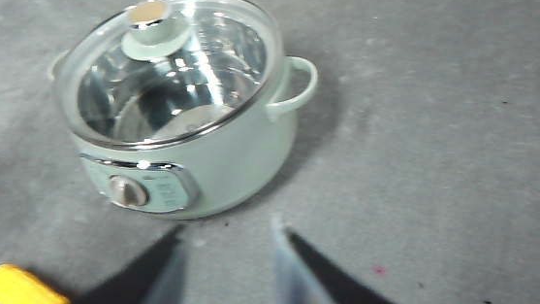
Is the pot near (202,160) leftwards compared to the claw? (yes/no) yes
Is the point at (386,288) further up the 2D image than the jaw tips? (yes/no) no
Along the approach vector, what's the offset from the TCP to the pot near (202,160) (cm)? 24.3
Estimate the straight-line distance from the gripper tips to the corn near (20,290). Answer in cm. 38.2
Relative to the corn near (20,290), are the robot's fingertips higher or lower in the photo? higher
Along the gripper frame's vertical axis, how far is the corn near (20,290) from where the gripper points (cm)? 21.4 down
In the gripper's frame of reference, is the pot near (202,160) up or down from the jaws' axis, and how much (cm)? 7.9 down
